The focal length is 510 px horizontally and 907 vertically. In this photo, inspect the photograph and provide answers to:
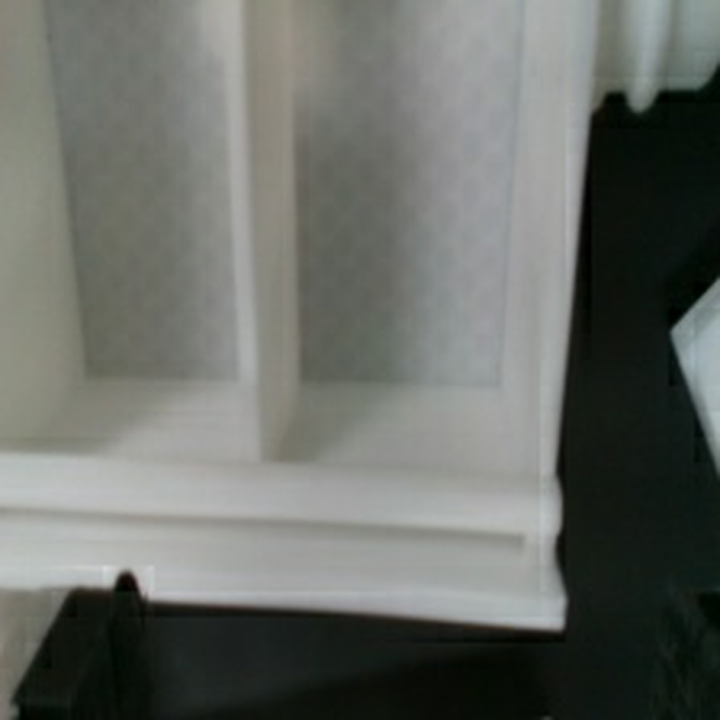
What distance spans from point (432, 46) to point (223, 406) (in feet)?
0.276

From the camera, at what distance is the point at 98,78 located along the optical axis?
13.9 centimetres

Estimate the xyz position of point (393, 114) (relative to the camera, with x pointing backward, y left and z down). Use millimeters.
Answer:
(-135, -8, -36)

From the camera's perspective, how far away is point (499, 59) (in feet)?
0.428

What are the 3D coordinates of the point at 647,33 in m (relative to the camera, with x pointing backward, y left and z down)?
(-0.127, -0.071, -0.045)

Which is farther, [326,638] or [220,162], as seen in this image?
[326,638]

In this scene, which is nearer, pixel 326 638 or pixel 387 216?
pixel 387 216

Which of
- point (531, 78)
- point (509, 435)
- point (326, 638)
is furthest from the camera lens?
point (326, 638)

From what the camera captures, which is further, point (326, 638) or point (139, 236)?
point (326, 638)

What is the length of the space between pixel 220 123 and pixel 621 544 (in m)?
0.138

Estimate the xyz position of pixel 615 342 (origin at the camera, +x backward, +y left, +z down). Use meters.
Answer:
(-0.144, -0.071, -0.002)

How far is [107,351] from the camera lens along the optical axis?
15.5 centimetres

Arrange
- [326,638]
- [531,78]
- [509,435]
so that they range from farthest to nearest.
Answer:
[326,638] > [509,435] > [531,78]

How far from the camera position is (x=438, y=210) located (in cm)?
13.9

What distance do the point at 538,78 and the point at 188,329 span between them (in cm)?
10.5

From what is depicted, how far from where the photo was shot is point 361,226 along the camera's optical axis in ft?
0.464

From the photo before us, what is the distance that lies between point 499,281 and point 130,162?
0.105m

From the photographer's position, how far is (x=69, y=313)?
0.150m

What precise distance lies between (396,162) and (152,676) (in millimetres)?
133

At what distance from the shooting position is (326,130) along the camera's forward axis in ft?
0.450

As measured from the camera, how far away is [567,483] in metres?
0.154

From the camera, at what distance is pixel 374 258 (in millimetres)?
143

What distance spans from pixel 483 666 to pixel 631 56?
112 millimetres
